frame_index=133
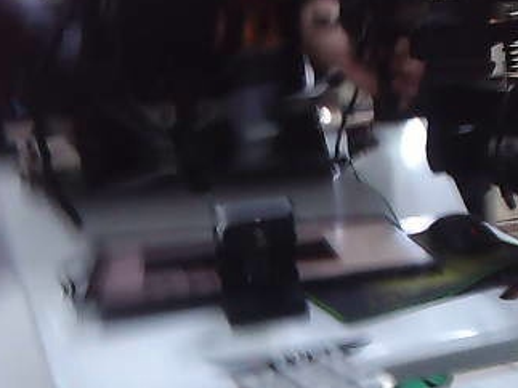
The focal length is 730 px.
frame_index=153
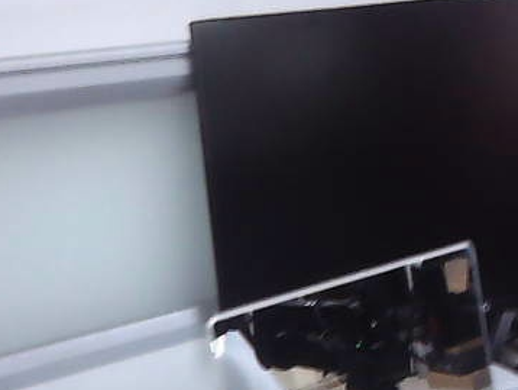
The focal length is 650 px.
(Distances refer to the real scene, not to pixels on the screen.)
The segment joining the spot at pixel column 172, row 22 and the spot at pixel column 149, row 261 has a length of 25.6 cm.
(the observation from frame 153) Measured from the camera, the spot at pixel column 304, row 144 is 67.8 cm away.
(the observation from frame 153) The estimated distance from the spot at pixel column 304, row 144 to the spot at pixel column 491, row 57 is 22.5 cm.
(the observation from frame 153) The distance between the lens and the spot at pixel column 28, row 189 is 66.3 cm.
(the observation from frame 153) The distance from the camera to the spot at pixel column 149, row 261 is 71.7 cm.
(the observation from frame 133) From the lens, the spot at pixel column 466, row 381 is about 35.8 cm away.
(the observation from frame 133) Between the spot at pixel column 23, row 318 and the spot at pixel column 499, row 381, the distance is 27.7 cm.
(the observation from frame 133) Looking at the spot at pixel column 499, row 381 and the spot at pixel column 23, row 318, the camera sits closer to the spot at pixel column 499, row 381.
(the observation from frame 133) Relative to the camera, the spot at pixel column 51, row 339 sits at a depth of 42.0 cm.
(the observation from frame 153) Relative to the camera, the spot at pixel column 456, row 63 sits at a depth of 71.2 cm.
